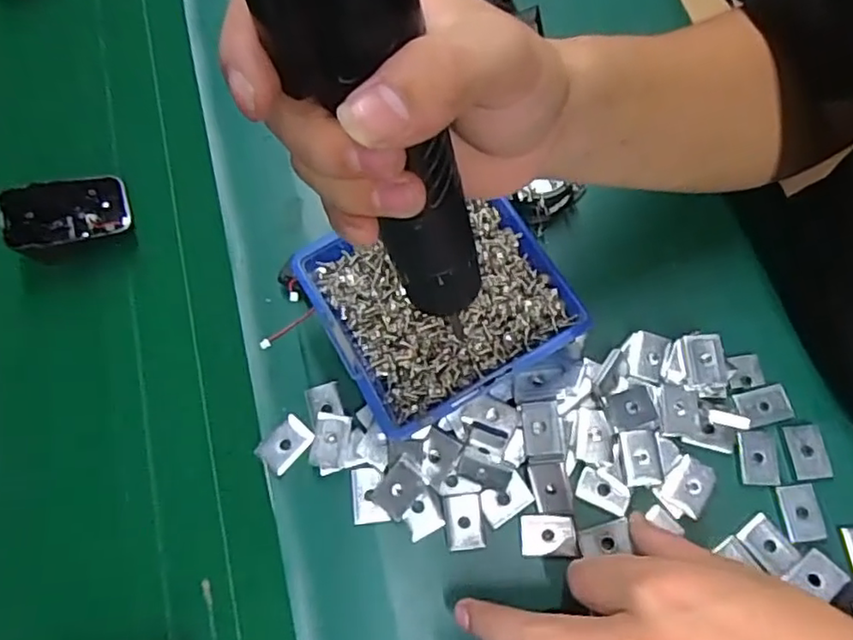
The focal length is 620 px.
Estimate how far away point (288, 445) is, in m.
0.341
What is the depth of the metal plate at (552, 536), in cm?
32.7
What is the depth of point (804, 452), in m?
0.333
